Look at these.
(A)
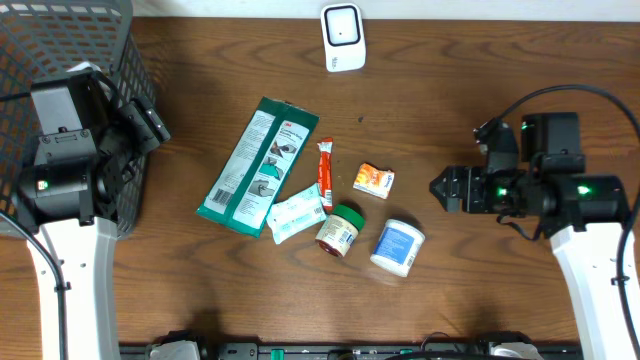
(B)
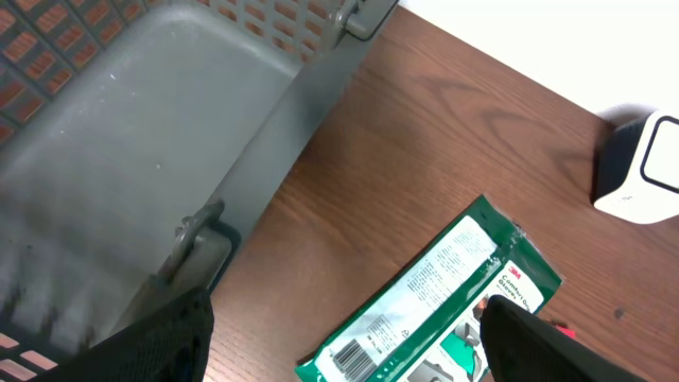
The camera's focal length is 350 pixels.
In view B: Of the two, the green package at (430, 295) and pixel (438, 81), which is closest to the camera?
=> The green package at (430, 295)
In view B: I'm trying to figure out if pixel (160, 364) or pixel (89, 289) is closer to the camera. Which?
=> Pixel (160, 364)
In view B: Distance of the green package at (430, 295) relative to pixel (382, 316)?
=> Approximately 5.9 cm
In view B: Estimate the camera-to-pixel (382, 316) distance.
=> Approximately 36.4 cm
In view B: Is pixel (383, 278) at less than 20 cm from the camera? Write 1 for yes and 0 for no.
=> 0
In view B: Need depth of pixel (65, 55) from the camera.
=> Approximately 32.7 cm
